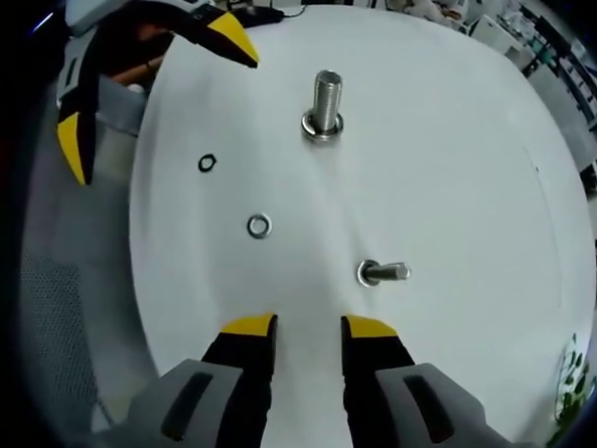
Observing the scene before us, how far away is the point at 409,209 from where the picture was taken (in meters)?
0.164

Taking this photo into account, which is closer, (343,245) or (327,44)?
(343,245)

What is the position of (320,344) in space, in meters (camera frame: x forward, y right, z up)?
(0.141, 0.016, -0.090)

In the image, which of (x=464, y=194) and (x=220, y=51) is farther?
(x=464, y=194)

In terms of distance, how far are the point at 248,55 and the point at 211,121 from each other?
0.101 metres

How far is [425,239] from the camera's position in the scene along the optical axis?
0.517ft

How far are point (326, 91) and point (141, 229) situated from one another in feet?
0.649

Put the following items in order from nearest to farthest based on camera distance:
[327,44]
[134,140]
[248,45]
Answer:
1. [248,45]
2. [134,140]
3. [327,44]

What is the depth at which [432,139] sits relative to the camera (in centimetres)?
18.2

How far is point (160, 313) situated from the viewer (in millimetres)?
146

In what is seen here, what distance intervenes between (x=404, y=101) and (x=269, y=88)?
154 millimetres

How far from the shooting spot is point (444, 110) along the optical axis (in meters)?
0.194

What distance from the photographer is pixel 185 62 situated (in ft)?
0.745

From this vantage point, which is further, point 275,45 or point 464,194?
point 275,45

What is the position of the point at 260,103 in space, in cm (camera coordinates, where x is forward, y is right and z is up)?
(19.3, -4.0, 12.5)

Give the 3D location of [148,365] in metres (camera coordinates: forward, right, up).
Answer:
(0.136, -0.149, -0.141)

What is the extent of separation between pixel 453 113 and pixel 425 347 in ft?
0.891

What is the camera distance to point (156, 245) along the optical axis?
0.527 feet

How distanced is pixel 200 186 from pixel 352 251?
13.8 centimetres

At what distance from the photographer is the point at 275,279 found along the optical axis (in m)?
0.153

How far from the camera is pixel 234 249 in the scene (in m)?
0.159

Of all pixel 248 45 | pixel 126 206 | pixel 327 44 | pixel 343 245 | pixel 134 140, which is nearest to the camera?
pixel 248 45

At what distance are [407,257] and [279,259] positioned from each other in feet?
0.333
